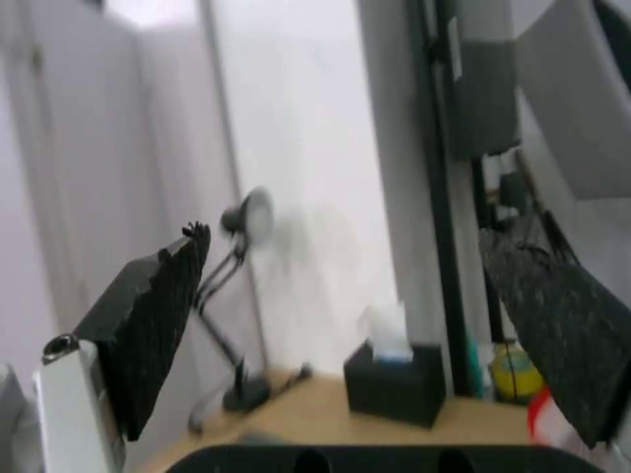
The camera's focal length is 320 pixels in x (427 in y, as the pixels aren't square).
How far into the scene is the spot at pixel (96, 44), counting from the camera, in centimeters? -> roughly 102.8 centimeters
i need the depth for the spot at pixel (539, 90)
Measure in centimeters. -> roughly 137.4 centimeters
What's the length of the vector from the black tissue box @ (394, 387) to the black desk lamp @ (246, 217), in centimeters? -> roughly 45.2 centimeters
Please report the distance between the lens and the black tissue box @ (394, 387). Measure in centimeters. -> roughly 68.5 centimeters
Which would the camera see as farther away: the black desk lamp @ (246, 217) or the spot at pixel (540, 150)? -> the spot at pixel (540, 150)
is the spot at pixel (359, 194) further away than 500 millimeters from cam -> yes
